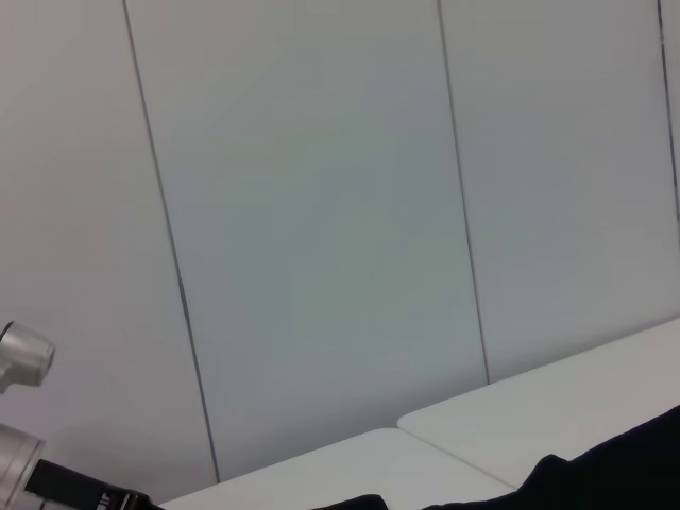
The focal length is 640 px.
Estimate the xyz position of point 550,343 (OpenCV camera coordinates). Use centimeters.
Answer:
(30.5, 13.0, 96.7)

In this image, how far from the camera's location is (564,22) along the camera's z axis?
0.922 m

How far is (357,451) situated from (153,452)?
23.6 centimetres

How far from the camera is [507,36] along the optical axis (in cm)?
88.7

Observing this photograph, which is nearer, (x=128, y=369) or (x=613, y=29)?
(x=128, y=369)

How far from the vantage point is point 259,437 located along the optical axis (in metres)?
0.800

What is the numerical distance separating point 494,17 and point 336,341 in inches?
19.08

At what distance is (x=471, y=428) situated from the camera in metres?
0.751

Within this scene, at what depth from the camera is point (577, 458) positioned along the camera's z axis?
24.36 inches

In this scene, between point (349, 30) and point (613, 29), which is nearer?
point (349, 30)

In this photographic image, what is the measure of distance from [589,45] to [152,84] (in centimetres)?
62.1

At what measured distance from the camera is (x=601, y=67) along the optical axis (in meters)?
0.956

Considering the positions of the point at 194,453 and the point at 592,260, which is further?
the point at 592,260

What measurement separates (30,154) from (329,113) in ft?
1.111

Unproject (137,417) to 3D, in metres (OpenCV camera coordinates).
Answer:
(-0.239, 0.183, 0.742)

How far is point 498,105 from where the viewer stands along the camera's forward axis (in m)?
0.892

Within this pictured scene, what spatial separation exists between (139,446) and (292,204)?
13.13 inches

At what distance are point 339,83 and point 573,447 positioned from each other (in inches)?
19.45

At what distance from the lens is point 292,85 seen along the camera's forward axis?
77.6 cm

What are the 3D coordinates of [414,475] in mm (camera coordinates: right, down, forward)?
(69, 222, 656)

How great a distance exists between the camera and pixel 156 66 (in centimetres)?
71.4
